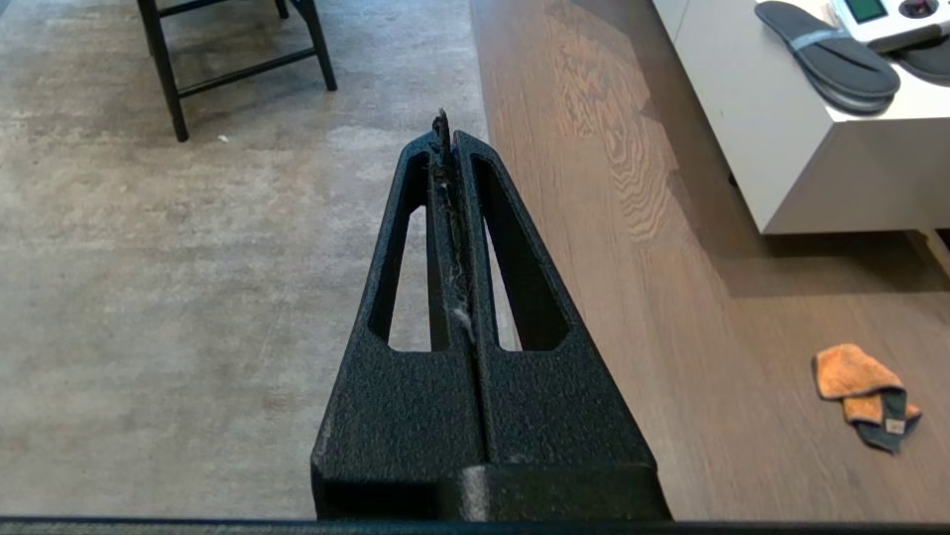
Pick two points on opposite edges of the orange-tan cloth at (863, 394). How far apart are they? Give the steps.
Physical size ~ 10.5 cm
Opposite edges: (844, 414), (889, 369)
Size in pixels = sqrt((889 - 844)**2 + (414 - 369)**2) = 64 px
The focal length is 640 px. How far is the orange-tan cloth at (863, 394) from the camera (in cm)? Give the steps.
Depth = focal length * physical size / size in pixels = 640 * 10.5 / 64 = 105.0 cm
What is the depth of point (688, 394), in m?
1.117
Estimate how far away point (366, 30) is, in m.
1.830
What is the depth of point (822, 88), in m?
0.993
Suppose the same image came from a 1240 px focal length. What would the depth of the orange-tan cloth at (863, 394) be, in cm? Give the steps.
Depth = focal length * physical size / size in pixels = 1240 * 10.5 / 64 = 203.4 cm
